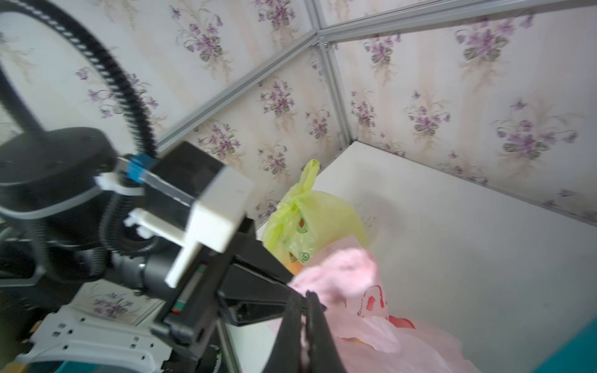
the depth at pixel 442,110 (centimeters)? 53.3 cm
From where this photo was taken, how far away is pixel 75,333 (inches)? 12.5 in
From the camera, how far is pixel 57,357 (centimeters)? 29.9 cm
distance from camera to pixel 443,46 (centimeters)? 45.1 cm
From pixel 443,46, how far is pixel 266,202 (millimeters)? 666 mm
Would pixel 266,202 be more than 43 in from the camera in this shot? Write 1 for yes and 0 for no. 0
